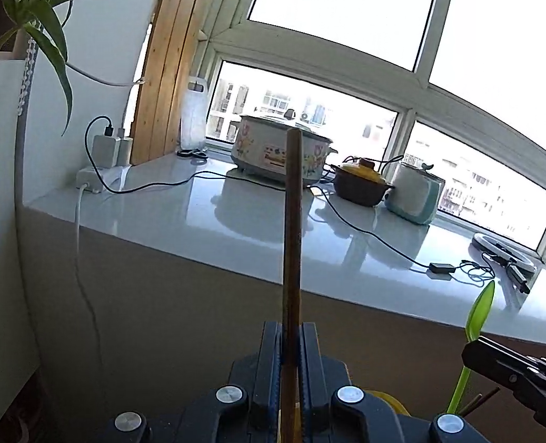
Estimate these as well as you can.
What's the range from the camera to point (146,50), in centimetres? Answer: 53.0 centimetres.
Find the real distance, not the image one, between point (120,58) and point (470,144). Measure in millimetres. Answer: 1093 millimetres.
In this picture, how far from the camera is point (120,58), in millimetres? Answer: 453 millimetres.
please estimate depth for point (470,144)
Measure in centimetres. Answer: 98.5 centimetres.
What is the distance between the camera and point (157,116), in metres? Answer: 0.670 metres.
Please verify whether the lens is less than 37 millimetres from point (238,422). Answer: No.
